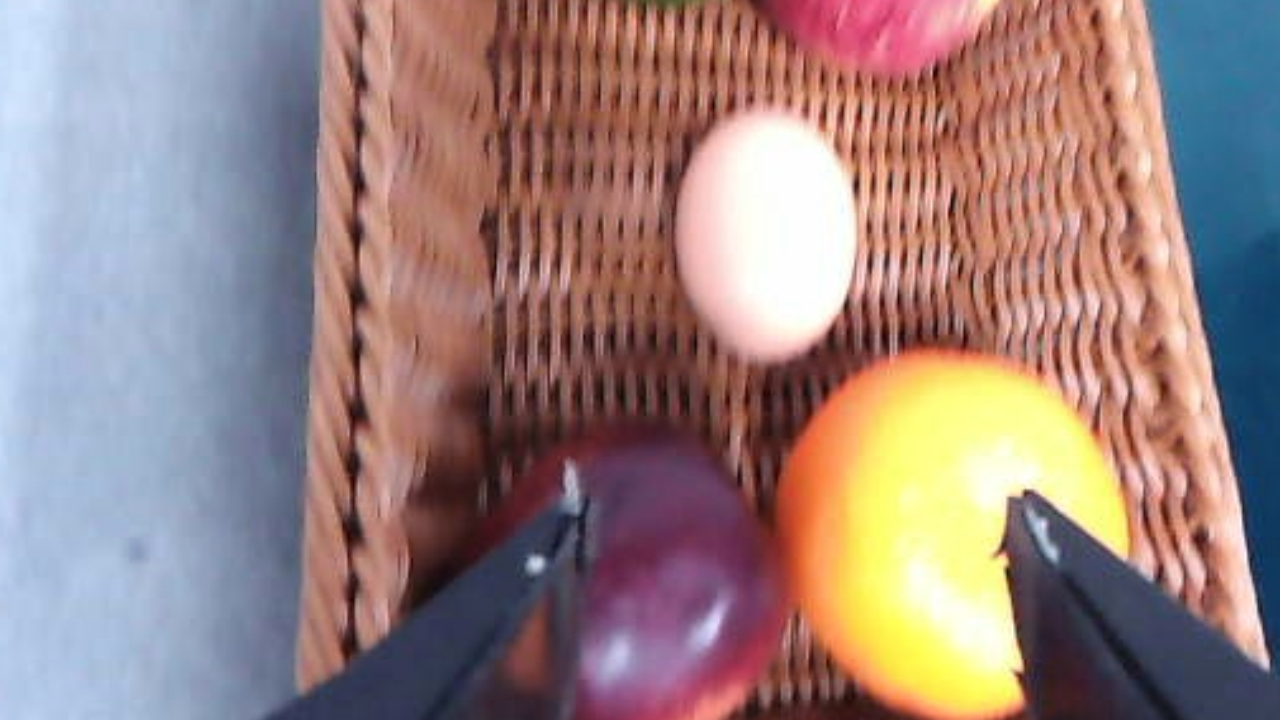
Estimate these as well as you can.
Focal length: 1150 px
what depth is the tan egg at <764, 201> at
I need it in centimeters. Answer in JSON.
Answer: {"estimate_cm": 26.5}
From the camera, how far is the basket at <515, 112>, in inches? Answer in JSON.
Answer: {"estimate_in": 11.5}
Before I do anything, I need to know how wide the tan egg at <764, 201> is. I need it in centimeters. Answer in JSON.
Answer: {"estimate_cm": 4.3}
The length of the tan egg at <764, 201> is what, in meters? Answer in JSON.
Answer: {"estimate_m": 0.060}
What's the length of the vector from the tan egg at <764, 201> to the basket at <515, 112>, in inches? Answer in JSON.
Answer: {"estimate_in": 2.9}
